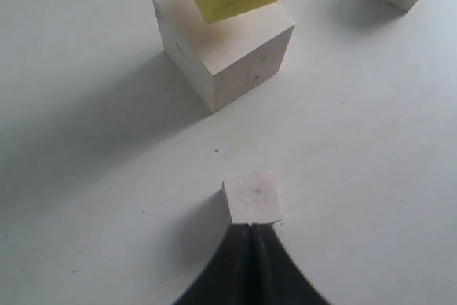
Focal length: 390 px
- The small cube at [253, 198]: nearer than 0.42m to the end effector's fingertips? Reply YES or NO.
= YES
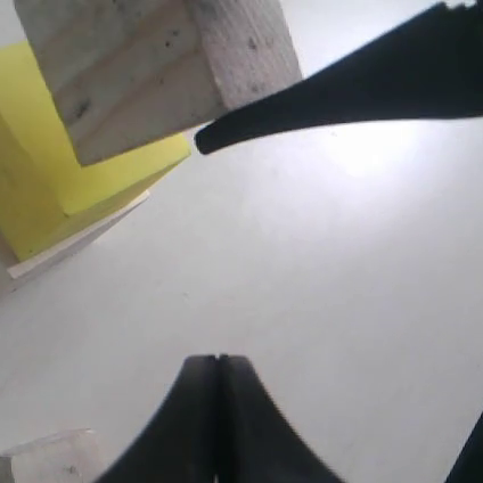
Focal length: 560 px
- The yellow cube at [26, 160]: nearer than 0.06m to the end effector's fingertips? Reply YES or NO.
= NO
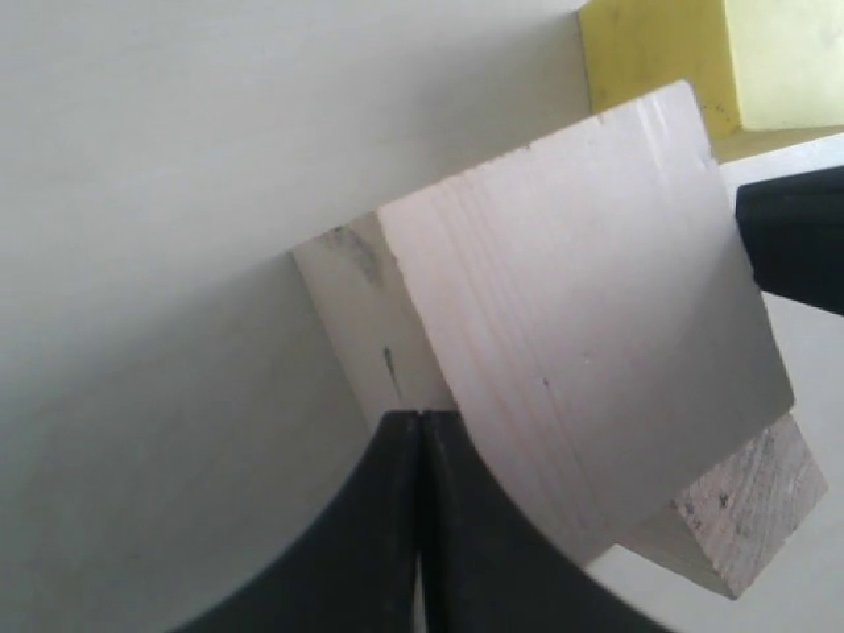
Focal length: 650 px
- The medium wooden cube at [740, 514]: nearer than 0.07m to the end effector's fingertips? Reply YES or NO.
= NO
